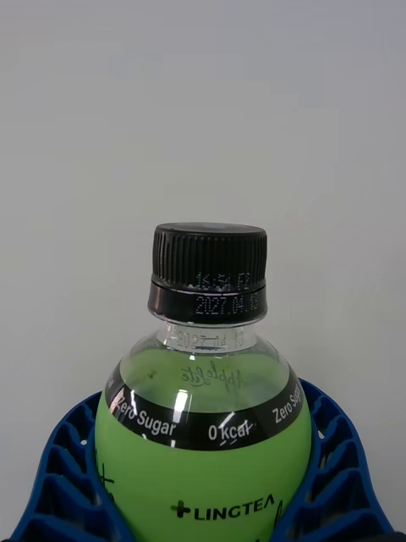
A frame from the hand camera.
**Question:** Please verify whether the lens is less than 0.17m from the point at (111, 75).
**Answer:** No

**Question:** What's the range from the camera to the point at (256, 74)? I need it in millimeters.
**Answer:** 271mm

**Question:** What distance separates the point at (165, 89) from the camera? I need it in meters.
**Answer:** 0.282m

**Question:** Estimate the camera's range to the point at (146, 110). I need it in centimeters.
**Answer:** 28.1cm

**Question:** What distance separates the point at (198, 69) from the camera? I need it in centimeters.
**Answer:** 28.0cm

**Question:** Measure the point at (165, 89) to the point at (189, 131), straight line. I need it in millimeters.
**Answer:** 47mm

